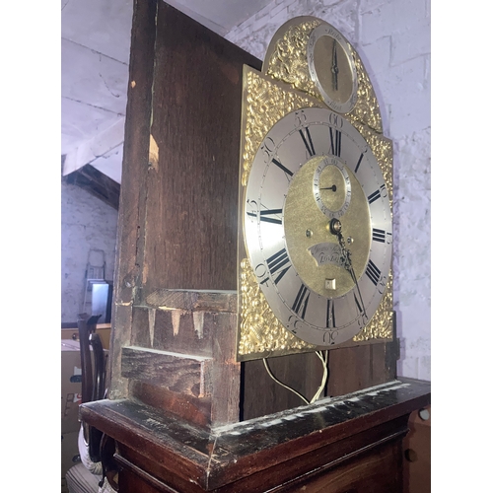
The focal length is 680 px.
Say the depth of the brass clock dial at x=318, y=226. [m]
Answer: The camera is 0.868 m from the brass clock dial at x=318, y=226.
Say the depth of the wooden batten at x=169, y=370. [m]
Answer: The camera is 0.775 m from the wooden batten at x=169, y=370.
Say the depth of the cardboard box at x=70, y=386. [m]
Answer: The camera is 1.900 m from the cardboard box at x=70, y=386.
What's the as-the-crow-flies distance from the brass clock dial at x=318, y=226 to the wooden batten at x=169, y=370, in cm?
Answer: The distance is about 26.3 cm.
